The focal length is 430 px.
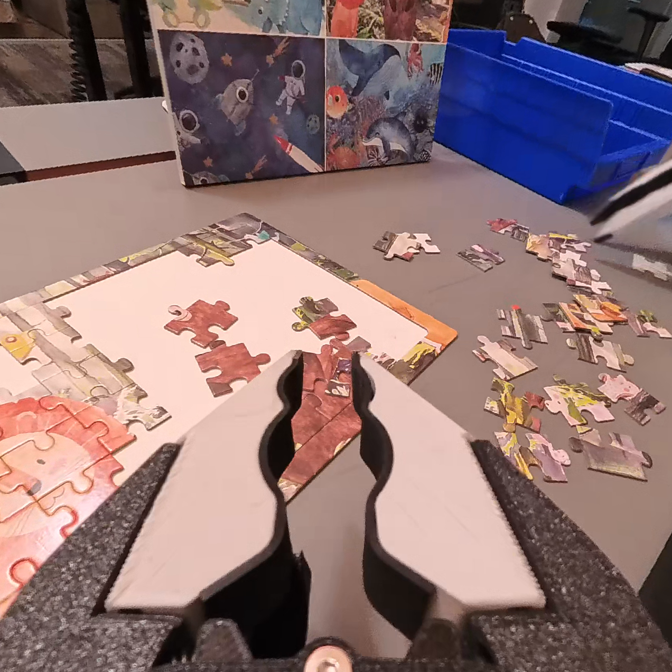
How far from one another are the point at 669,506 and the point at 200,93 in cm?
44.6

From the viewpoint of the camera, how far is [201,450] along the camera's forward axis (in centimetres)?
8.9

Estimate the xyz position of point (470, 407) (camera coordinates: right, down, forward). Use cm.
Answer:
(8.1, 4.6, 25.4)

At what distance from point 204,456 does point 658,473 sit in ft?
0.867

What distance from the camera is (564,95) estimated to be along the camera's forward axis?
0.474 metres

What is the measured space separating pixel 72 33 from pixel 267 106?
1.624m

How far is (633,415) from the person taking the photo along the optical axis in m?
0.267

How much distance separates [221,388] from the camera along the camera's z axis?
23.7 centimetres

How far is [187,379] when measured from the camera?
0.239 meters

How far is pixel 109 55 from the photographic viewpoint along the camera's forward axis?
3.000 m

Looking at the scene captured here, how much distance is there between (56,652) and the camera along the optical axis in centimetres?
5.1

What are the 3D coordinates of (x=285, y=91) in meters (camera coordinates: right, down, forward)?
(-0.047, -0.216, 0.429)

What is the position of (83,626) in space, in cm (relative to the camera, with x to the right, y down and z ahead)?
(-3.6, 4.1, 5.4)

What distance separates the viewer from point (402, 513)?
7.3 cm

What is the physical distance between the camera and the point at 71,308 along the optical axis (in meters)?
0.270

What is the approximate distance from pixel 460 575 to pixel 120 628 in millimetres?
51
